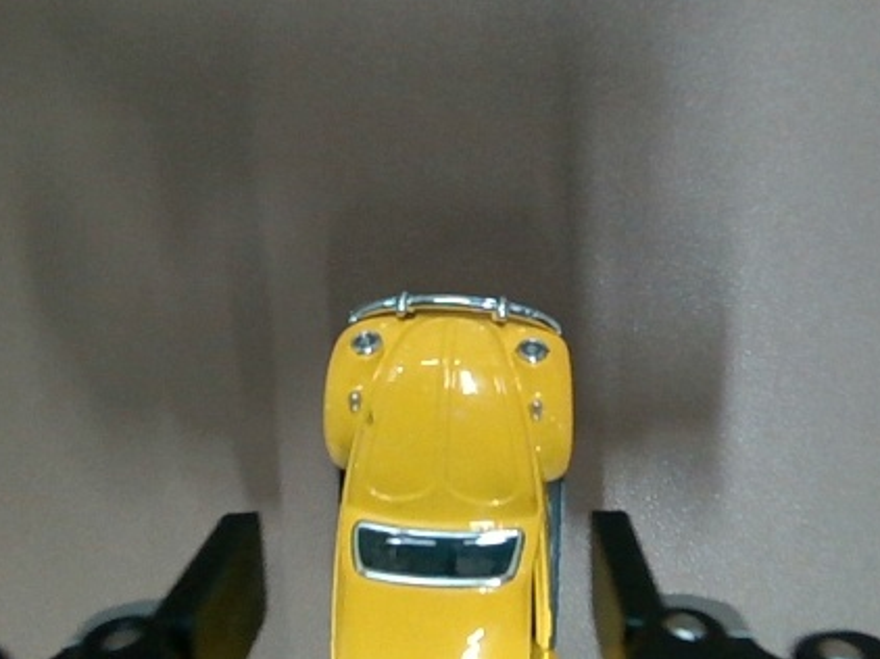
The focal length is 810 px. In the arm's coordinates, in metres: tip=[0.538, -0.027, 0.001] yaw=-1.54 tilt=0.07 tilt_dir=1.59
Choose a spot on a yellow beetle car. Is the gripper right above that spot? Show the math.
Yellow beetle car: at (449, 388)
Spot straight below the gripper: (427, 541)
Offset right in the picture: about 0.008 m
Offset up in the picture: about 0.040 m
Picture right, in the arm's axes = (cos(yaw), sin(yaw)) = (cos(-1.54), sin(-1.54)) = (0.031, -1.000)
Picture up, in the arm's axes = (-sin(yaw), cos(yaw)) = (1.000, 0.031)
Move = offset right * picture right + offset up * picture up = 0.008 * (0.031, -1.000) + 0.040 * (1.000, 0.031) = (0.040, -0.007) m
Goal = tip + move = (0.538, -0.027) + (0.040, -0.007) = (0.578, -0.034) m
Distance to move = sqrt(0.040^2 + (-0.007)^2) = 0.041 m
Lined up (within 0.02 m)? 0.041 >= 0.02, so no
